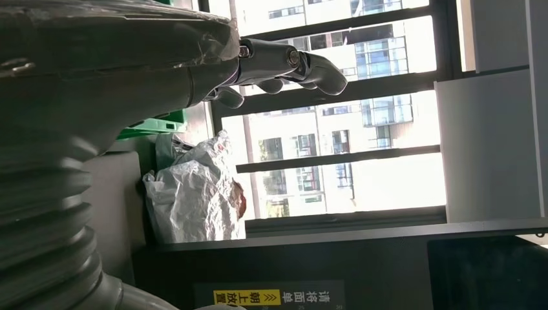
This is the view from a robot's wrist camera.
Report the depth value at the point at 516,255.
0.28m
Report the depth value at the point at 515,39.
1.31m
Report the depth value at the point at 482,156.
1.34m
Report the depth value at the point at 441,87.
1.40m
